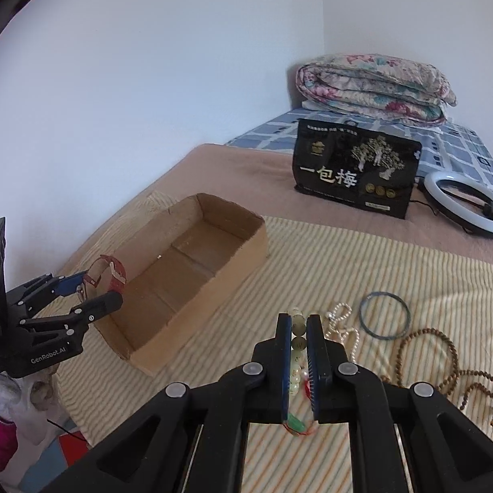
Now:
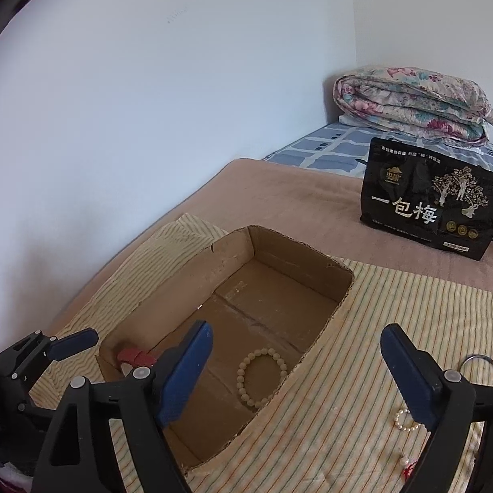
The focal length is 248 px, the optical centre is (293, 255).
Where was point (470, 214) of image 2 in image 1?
[387, 177]
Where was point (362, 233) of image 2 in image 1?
[294, 198]
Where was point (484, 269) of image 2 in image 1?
[406, 225]
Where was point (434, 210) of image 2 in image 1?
[354, 175]
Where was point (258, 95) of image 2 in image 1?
[221, 88]
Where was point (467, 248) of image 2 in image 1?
[388, 207]
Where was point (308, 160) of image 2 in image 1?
[264, 142]
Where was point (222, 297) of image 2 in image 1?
[175, 248]
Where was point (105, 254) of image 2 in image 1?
[90, 228]
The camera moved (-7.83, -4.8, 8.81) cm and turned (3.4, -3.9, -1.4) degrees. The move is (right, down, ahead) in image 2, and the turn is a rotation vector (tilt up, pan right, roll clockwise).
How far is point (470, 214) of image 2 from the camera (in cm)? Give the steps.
In image 1: (387, 177)
Lens distortion: too large to triangulate
Depth ≈ 31.1 cm
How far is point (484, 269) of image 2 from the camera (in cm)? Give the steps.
In image 1: (406, 225)
Lens distortion: too large to triangulate
Depth ≈ 32.4 cm
